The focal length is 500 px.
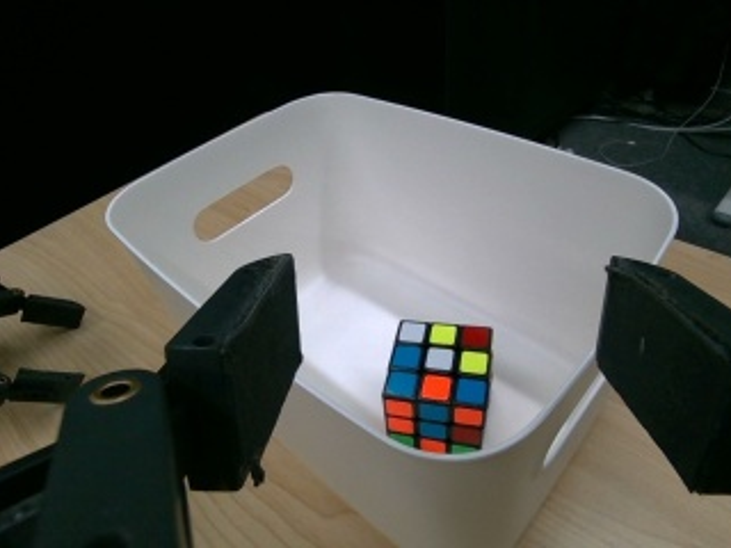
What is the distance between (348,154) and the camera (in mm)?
373

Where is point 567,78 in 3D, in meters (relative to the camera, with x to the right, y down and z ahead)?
(0.674, -0.653, 1.597)

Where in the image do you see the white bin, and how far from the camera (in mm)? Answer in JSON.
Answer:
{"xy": [474, 485], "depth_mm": 156}

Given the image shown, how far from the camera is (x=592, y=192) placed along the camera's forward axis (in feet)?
0.824

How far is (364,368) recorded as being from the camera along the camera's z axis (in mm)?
351

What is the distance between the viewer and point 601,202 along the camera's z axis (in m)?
0.250

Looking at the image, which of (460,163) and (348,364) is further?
(348,364)

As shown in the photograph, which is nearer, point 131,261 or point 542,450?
point 542,450

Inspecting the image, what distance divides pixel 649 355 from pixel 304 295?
0.347 meters

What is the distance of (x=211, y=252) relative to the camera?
0.344 metres

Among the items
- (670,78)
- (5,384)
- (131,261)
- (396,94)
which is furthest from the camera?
(670,78)

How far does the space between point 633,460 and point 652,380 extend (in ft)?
0.793

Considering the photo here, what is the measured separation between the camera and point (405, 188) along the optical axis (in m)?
0.357

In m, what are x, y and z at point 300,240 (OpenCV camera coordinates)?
(-0.051, -0.026, 0.400)

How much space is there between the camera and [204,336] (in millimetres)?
73

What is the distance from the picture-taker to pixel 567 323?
309mm

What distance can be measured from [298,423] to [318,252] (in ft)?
0.690

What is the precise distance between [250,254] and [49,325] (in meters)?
0.209

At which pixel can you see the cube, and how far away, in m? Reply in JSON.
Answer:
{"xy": [437, 384], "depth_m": 0.262}
